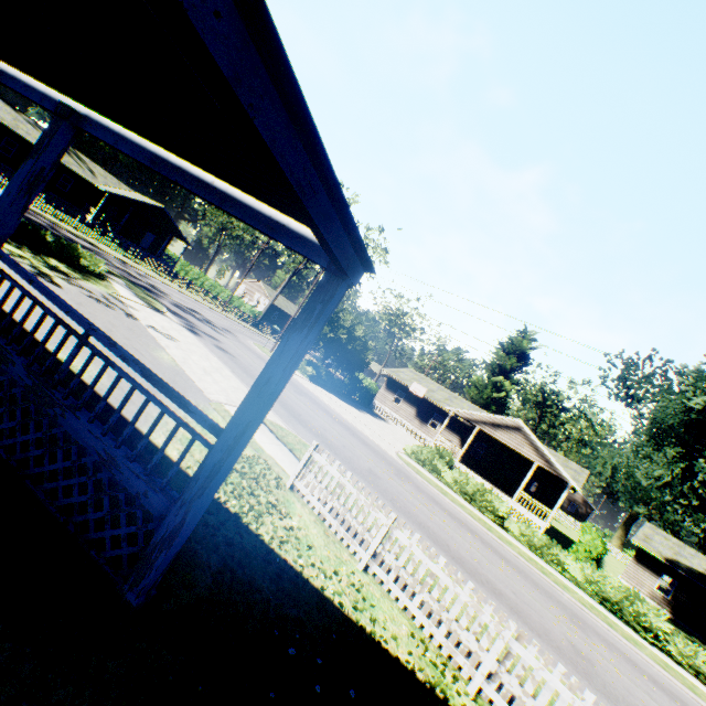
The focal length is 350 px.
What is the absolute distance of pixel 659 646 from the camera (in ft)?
51.2

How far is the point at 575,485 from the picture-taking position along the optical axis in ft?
81.8

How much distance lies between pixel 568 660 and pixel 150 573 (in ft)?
35.6

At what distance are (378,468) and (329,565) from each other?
960 cm

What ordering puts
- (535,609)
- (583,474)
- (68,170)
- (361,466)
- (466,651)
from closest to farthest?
1. (466,651)
2. (535,609)
3. (361,466)
4. (583,474)
5. (68,170)

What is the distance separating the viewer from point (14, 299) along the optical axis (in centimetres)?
922

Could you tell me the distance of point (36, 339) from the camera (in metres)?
7.93

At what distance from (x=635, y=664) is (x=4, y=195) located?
20593 mm

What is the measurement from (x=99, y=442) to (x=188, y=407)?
1.21 meters

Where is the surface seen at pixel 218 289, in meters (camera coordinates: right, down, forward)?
(-19.39, -9.18, 51.06)

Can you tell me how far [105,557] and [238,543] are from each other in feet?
6.68

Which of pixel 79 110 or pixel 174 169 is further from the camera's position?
pixel 79 110

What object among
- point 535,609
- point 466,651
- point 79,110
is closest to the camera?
point 79,110

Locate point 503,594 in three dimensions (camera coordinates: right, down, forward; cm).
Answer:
(453, 725, 1062)

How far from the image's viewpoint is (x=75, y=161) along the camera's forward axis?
40.3 metres

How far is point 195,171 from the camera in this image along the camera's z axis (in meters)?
4.57

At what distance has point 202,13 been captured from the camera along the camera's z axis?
129cm

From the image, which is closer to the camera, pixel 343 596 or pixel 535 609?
pixel 343 596

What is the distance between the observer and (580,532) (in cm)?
2503

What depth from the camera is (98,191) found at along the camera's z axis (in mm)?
41812

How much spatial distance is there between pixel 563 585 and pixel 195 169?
20543 millimetres

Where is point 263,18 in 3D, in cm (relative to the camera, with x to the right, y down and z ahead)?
(-36, -135, 142)

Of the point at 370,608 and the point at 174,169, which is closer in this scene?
the point at 174,169
